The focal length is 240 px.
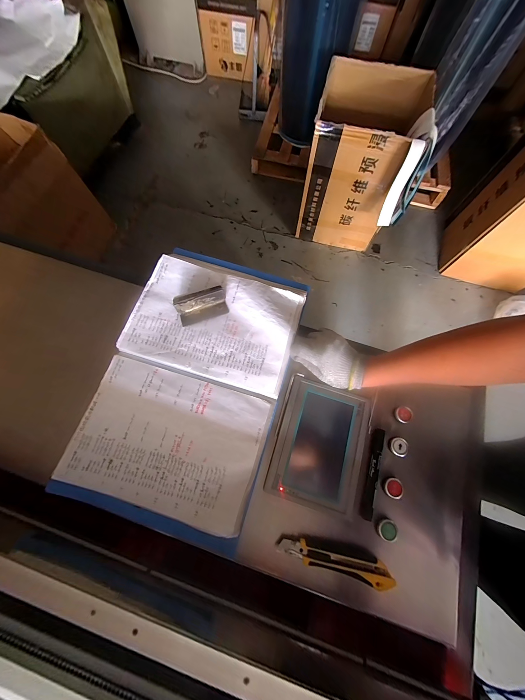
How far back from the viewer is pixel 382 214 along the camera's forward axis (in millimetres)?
1067

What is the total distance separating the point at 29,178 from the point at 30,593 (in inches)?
53.44

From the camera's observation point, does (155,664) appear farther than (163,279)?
No

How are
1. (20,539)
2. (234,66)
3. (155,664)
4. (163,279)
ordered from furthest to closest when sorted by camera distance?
1. (234,66)
2. (163,279)
3. (20,539)
4. (155,664)

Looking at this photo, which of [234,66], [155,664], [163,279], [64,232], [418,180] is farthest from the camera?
[234,66]

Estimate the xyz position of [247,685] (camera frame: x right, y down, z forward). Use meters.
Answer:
(-0.014, 0.324, 0.231)

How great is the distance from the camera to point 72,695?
217 mm

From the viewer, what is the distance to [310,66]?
1089 millimetres

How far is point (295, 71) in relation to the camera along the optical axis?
1100mm

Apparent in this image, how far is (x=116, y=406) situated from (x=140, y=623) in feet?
0.891

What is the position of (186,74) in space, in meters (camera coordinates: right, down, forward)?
(-0.526, -1.905, 1.651)

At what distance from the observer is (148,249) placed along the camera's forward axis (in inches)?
49.27

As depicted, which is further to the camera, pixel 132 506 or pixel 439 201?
pixel 439 201

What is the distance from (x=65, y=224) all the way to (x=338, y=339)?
1.452m

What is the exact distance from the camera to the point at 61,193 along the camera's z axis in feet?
3.515

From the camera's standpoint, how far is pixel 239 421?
0.399m

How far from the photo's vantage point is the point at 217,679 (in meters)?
0.234

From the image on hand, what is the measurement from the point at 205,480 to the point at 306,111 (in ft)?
5.619

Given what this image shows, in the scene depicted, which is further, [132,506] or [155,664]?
[132,506]

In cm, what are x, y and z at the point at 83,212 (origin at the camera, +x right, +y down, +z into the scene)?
(-88.3, -67.9, 118.0)

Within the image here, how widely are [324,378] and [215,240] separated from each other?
3.893 feet

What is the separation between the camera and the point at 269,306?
0.448 metres

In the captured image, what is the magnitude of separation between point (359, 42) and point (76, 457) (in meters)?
2.455
